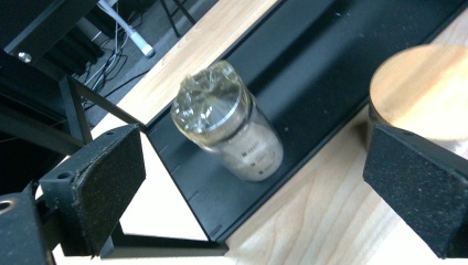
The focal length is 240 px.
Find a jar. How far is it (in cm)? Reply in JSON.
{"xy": [219, 117], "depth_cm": 15.6}
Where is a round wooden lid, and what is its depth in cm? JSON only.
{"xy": [419, 80], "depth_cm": 14.8}
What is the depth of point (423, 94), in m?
0.14
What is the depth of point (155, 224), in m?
0.29
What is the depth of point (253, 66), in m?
0.31
